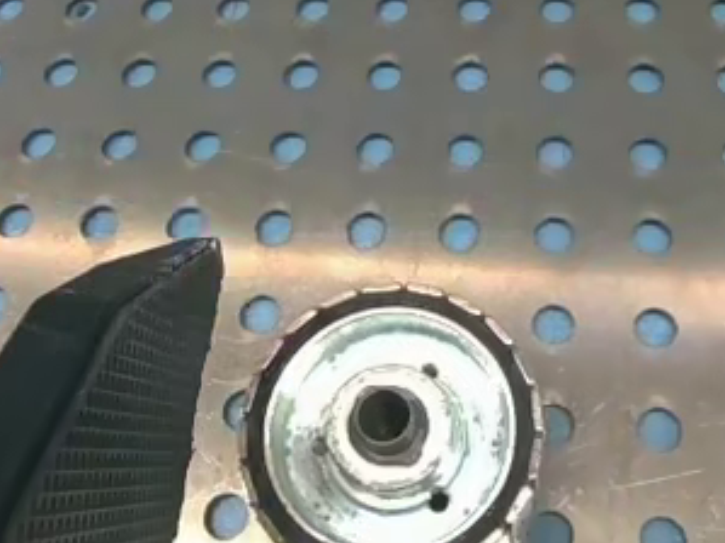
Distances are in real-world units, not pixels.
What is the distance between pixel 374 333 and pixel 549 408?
3.7 cm

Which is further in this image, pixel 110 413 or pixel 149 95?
pixel 149 95

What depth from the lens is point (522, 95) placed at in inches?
7.91

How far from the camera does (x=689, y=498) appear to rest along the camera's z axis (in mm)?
165

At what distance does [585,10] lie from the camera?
207 mm

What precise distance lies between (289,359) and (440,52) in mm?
83

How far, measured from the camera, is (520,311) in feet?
0.598

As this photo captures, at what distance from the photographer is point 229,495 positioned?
17.4 cm

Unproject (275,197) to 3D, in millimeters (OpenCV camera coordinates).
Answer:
(-18, -16, 199)

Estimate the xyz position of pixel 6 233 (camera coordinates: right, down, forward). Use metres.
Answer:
(-0.074, -0.008, 0.203)

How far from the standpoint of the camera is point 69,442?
0.231 feet

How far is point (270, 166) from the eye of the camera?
20.2 cm

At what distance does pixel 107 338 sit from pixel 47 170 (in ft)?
0.462

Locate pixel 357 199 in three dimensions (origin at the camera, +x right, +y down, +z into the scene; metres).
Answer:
(-0.001, -0.015, 0.197)

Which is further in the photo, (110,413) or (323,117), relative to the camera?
(323,117)

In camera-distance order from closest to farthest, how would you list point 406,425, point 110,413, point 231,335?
point 110,413
point 406,425
point 231,335

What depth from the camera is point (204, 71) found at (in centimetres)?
21.4

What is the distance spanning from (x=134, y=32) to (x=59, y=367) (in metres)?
0.161

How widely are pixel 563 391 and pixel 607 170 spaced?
47mm

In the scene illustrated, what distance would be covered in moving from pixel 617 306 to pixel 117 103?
0.381ft

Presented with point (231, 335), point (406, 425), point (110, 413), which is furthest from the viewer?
point (231, 335)

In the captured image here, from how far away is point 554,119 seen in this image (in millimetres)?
198

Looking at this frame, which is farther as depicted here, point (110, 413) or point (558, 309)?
point (558, 309)
